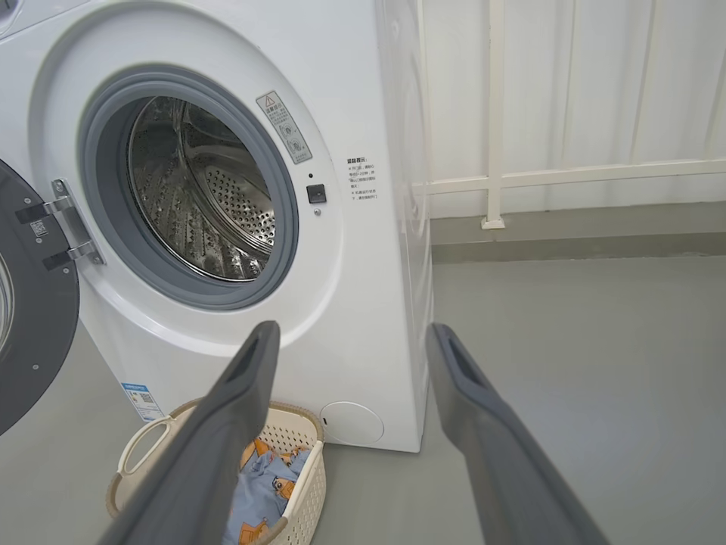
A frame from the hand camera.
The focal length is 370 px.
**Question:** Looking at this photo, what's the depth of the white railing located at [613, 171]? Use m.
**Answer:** 1.108 m

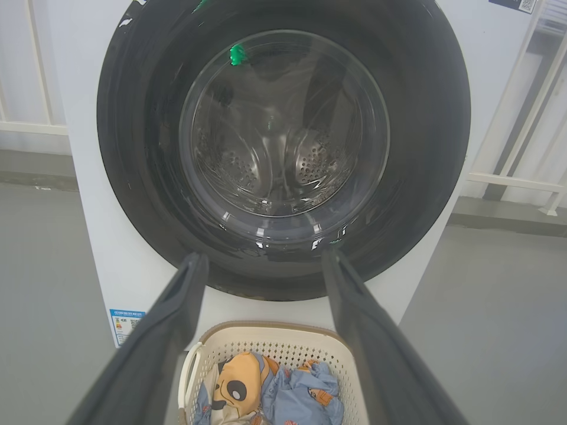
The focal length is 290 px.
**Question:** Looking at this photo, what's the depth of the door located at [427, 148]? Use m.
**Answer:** 0.392 m

